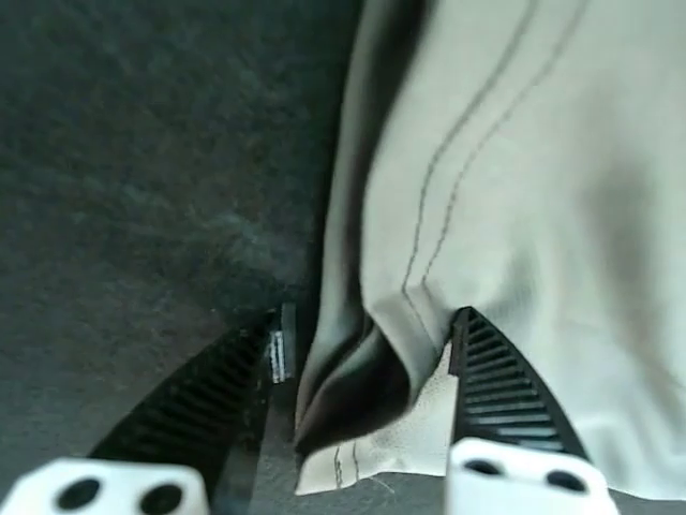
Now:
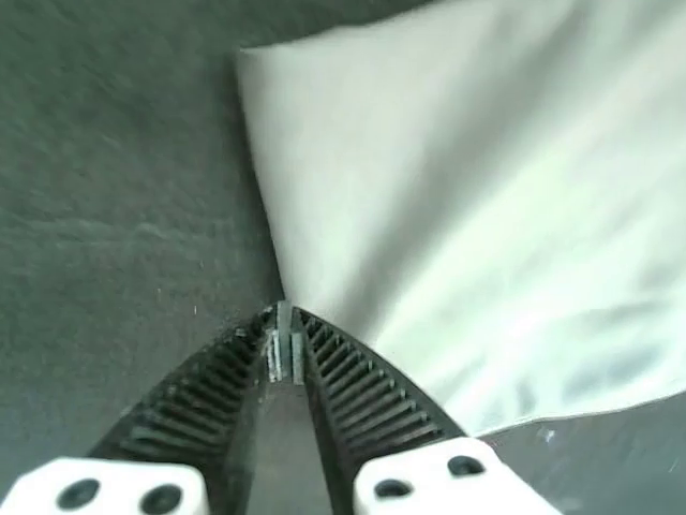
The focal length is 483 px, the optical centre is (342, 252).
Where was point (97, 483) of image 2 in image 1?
on the gripper
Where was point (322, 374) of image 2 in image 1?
on the gripper
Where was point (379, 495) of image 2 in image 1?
on the gripper
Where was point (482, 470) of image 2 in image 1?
on the gripper
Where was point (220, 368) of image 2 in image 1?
on the gripper
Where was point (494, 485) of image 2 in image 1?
on the gripper
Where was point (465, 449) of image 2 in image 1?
on the gripper
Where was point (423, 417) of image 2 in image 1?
on the gripper
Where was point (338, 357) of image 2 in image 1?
on the gripper
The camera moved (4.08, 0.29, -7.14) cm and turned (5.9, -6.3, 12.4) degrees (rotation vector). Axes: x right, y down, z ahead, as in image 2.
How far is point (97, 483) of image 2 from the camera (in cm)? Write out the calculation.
Same point in image 1: it moves with the camera, so can't triangulate
Depth ≈ 7.2 cm
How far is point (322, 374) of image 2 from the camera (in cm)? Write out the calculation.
Same point in image 1: it moves with the camera, so can't triangulate
Depth ≈ 10.8 cm
